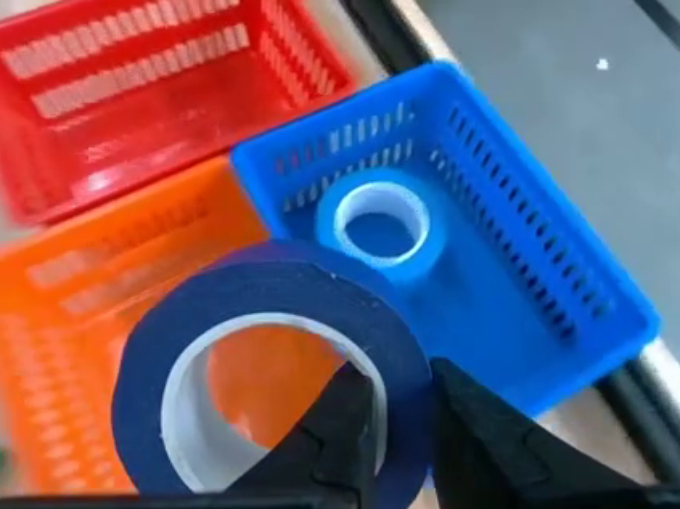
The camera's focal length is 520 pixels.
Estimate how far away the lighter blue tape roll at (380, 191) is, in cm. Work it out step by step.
Physical size ~ 5.9 cm
Edge pixels: (330, 189), (441, 251)
Apparent size = sqrt((441 - 330)**2 + (251 - 189)**2) = 127 px
Distance = focal length * physical size / apparent size = 520 * 5.9 / 127 = 24.2 cm
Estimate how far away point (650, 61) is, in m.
1.46
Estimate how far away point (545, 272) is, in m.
0.24
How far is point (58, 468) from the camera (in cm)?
18.0
